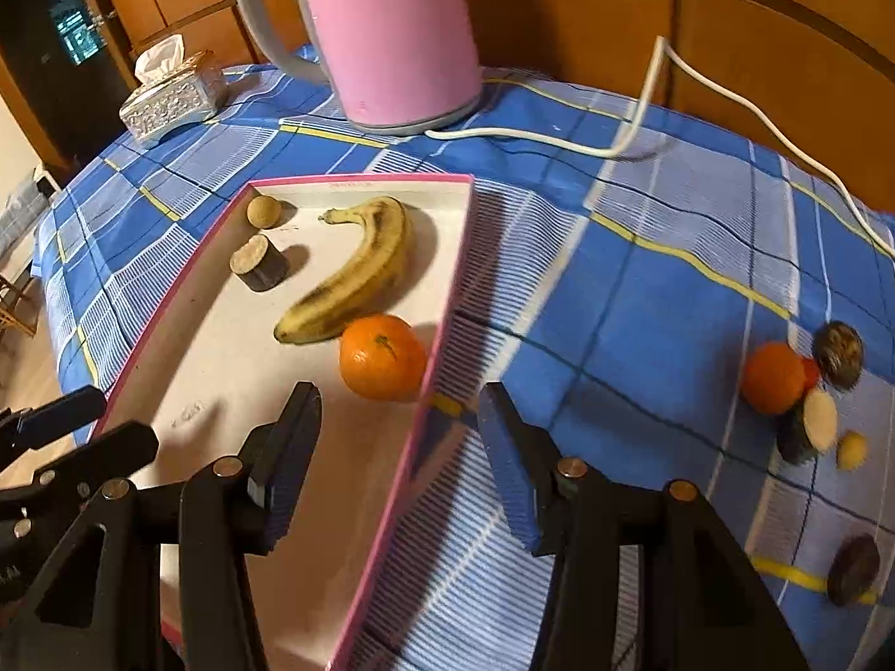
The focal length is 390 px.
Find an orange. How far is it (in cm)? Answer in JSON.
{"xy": [383, 358], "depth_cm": 16.9}
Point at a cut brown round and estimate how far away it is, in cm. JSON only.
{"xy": [258, 263], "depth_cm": 23.9}
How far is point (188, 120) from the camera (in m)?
0.53
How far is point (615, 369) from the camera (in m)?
0.17
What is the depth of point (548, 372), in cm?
17.5
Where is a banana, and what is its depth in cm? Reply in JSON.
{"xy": [356, 271], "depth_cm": 21.1}
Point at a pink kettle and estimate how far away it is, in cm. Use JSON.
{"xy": [382, 5], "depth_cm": 24.9}
